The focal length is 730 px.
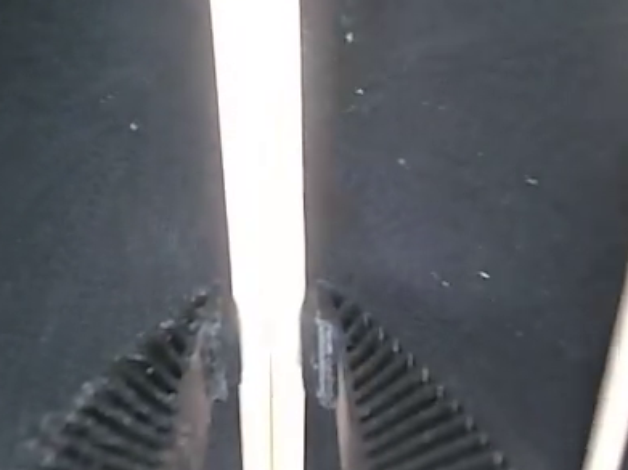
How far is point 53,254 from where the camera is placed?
13.6 cm

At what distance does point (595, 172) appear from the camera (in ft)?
0.44

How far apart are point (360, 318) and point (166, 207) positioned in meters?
0.04

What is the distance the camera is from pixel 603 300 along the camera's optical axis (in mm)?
146

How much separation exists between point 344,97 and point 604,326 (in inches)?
2.82

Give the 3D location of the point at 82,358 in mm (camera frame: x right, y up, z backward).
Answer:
(-45, -24, -145)

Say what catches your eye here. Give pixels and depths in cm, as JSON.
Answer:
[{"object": "single pale wooden chopstick", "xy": [251, 76], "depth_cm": 12.4}]

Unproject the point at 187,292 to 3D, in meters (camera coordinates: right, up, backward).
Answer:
(-0.024, -0.011, -0.140)

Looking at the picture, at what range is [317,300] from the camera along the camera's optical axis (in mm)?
125

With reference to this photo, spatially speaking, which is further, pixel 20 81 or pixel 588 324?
pixel 588 324

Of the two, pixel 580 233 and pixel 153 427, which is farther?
pixel 580 233

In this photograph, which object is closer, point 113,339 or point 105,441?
point 105,441

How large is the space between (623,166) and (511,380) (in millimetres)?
49

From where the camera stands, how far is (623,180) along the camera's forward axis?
136mm

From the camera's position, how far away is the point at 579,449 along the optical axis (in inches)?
6.29

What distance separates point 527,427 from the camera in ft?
0.51

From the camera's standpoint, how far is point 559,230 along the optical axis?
0.457ft
